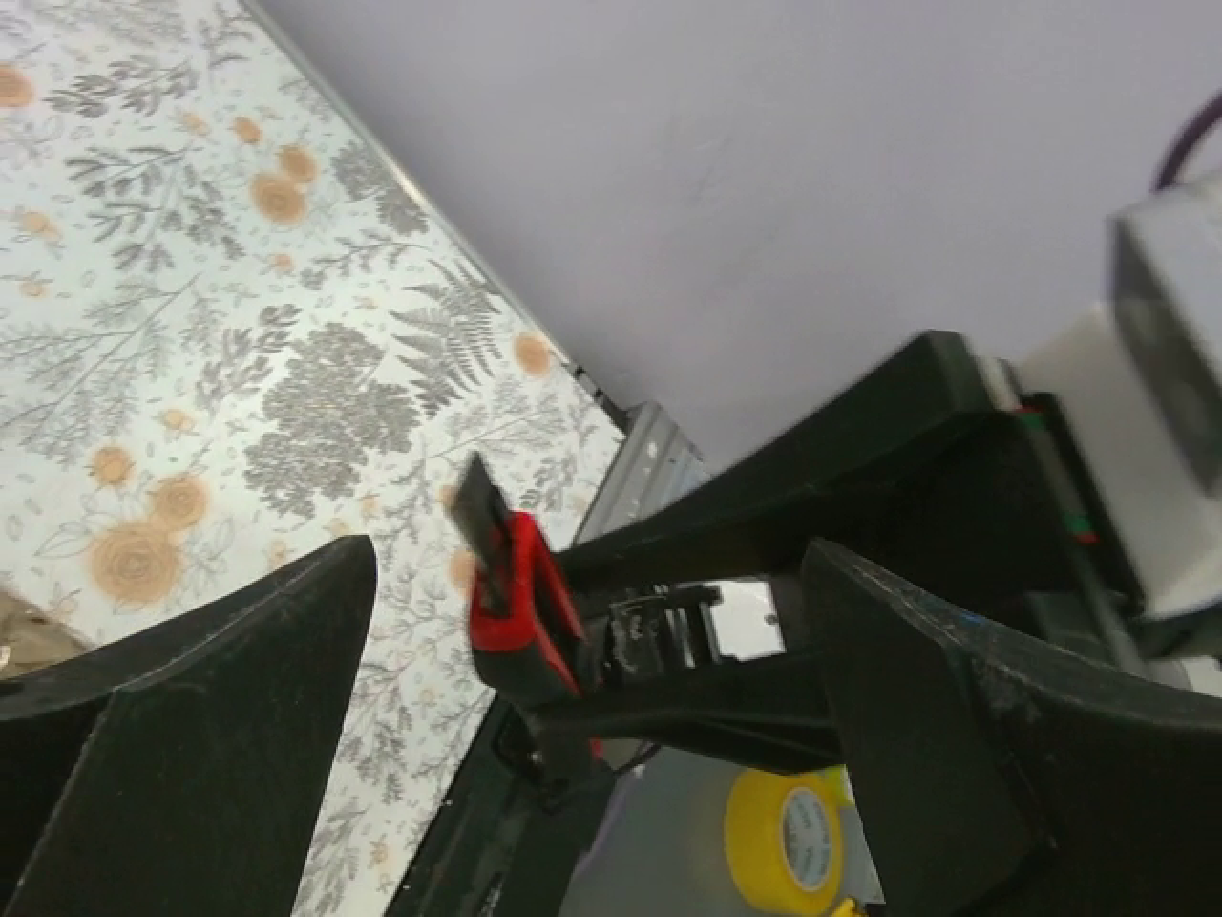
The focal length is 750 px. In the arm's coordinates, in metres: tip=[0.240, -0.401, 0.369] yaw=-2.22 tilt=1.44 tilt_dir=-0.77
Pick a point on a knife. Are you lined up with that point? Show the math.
Knife: pixel (512, 602)
Where the gripper would land if it went straight down: (533, 578)
Offset right in the image: about -0.010 m
Offset up in the image: about -0.010 m
Image right, in the arm's axes = (cos(yaw), sin(yaw)) = (cos(-2.22), sin(-2.22)) = (-0.605, -0.797)
Image up, in the arm's axes = (-sin(yaw), cos(yaw)) = (0.797, -0.605)
Move = offset right * image right + offset up * image up = -0.010 * (-0.605, -0.797) + (-0.010) * (0.797, -0.605) = (-0.002, 0.014) m
Goal = tip + move = (0.240, -0.401) + (-0.002, 0.014) = (0.238, -0.387) m
Length of the move = sqrt((-0.002)^2 + 0.014^2) = 0.014 m
Lined up (within 0.02 m)? 0.014 < 0.02, so yes
